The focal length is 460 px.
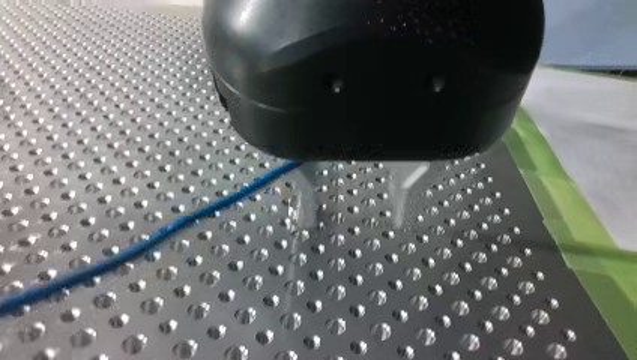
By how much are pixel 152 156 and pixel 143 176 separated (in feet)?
0.072

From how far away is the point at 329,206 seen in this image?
277 mm

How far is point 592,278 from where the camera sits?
0.828 ft

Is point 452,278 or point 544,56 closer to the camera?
point 452,278

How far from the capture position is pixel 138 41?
0.489m

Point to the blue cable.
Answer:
(158,237)

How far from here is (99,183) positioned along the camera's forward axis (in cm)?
26.7

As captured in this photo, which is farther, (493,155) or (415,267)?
(493,155)

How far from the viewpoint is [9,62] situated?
399 millimetres

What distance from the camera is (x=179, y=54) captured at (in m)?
0.469

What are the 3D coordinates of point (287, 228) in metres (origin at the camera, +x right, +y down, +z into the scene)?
(-0.020, 0.019, 0.253)

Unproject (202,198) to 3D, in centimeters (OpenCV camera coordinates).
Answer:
(-7.1, 0.3, 26.8)

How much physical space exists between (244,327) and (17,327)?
0.088m

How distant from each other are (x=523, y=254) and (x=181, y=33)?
44.8 centimetres

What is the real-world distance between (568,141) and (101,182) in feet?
1.271

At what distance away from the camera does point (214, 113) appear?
0.368m

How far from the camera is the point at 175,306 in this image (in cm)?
19.9

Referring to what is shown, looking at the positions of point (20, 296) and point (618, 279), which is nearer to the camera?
point (20, 296)
